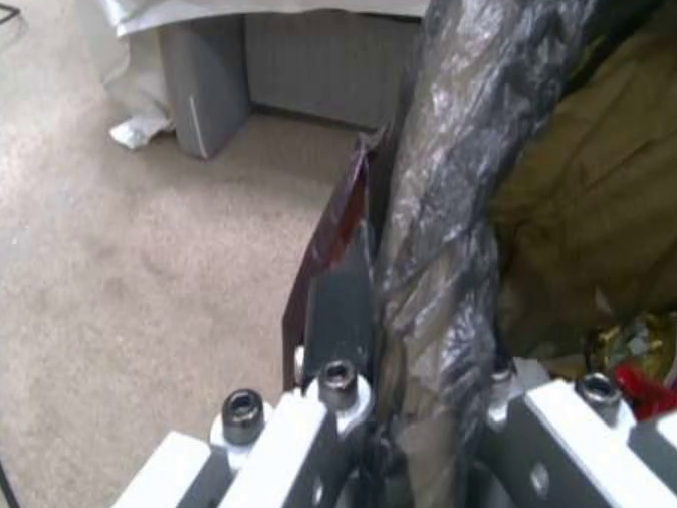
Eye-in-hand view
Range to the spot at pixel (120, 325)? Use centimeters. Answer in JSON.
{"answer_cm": 55.6}
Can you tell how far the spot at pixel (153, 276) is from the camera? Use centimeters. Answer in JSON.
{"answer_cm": 60.2}
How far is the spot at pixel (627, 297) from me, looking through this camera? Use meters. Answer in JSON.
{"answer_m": 0.231}
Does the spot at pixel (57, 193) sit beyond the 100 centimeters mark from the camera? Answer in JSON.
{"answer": false}
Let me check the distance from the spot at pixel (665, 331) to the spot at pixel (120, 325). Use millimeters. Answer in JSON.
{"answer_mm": 518}
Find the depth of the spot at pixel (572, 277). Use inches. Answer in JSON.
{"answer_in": 9.4}
